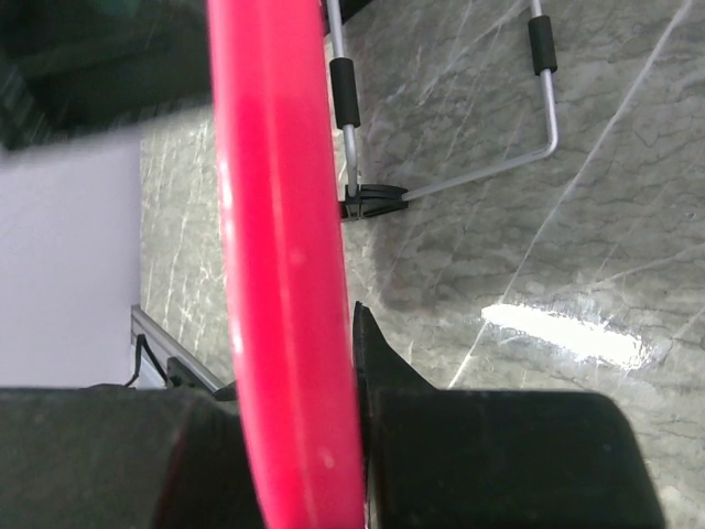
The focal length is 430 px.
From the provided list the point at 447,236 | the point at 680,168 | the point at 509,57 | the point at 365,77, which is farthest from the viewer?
the point at 365,77

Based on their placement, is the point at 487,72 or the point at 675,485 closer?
the point at 675,485

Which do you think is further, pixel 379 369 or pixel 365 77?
pixel 365 77

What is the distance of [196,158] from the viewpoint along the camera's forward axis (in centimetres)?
52.5

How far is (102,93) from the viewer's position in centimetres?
13.6

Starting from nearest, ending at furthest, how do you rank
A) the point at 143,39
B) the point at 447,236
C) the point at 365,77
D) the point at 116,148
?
the point at 143,39, the point at 447,236, the point at 365,77, the point at 116,148

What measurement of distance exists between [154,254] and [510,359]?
0.59m

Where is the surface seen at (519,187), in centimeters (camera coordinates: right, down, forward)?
(8.4, -4.0, 23.1)

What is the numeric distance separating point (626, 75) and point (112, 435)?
0.757 ft

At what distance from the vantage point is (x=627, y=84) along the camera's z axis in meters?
0.19

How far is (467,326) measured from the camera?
259mm

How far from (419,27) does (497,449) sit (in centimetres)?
29.3

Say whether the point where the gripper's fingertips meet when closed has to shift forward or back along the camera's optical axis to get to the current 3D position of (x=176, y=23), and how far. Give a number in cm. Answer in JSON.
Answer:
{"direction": "back", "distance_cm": 1.8}

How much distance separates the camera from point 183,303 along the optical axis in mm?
586

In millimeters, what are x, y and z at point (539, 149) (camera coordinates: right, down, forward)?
(92, -58, 222)

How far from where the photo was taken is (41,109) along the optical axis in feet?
0.44

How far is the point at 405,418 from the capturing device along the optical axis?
33mm

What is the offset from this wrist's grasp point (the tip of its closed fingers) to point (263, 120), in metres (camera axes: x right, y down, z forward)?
(-0.006, -0.034, -0.101)

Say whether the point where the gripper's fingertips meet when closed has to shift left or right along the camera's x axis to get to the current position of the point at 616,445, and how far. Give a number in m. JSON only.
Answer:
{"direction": "right", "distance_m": 0.024}

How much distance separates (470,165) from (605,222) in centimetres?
8.1

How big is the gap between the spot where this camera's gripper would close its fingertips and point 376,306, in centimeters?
16.7

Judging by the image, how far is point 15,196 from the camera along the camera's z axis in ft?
2.01

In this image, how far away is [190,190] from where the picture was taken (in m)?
0.55

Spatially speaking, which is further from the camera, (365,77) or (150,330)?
(150,330)

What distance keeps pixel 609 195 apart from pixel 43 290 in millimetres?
765

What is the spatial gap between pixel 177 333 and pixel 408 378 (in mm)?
595

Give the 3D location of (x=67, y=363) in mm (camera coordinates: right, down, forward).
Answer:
(-484, 166, 706)
